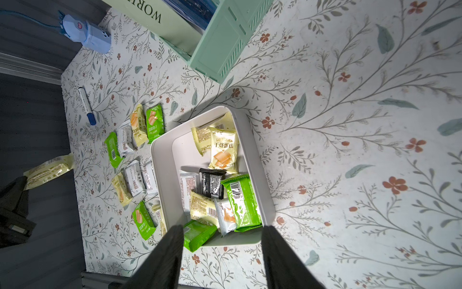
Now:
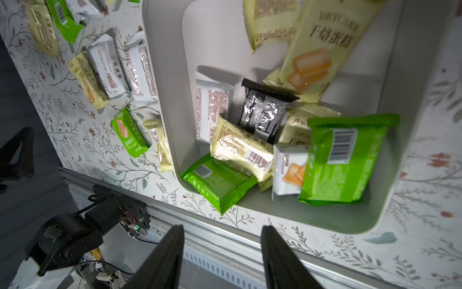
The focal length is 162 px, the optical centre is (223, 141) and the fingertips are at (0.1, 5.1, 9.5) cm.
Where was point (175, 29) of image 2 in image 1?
[167, 151]
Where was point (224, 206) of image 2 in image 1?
[193, 246]
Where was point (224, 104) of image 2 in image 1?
[194, 183]
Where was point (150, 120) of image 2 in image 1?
[156, 205]
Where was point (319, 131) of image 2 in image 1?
[225, 185]
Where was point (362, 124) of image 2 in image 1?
[241, 178]
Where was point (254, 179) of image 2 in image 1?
[214, 227]
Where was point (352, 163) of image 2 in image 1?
[246, 198]
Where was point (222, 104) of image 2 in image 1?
[193, 184]
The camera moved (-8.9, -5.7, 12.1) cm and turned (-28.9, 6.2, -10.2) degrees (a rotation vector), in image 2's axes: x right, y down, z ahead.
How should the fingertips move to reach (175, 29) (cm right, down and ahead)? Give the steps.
In image 1: (167, 151)
Lens distortion: small
Without the rotation = (167, 151) rotated by (28.9, -6.2, 10.2) degrees = (145, 48)
Shift in x = 145 - 175 = -30 px
Pixels from centre = 145 - 223 = -78 px
Depth = (focal length * move right - pixels from centre * move ahead) / shift = (162 * (-8.9) - (-78) * 12.1) / (-30) = (-1441.8 - (-943.8)) / (-30) = -498 / (-30) = 16.6 cm
Right of the camera ≈ -4.9 cm
Down from the camera ≈ -10.7 cm
Offset = (right, down, depth) - fingertips = (-4.9, -10.7, 16.6) - (0.1, 5.1, 9.5) = (-5.0, -15.8, 7.1) cm
Between the fingers? no
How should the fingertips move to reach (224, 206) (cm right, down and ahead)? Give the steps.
In image 1: (193, 246)
Lens distortion: small, but non-square pixels can throw off triangulation
Estimated depth ≈ 15.3 cm
Right of the camera ≈ 0.1 cm
Down from the camera ≈ 5.7 cm
Offset = (right, down, depth) - fingertips = (0.1, 5.7, 15.3) - (0.1, 5.1, 9.5) = (0.0, 0.6, 5.8) cm
Between the fingers? no
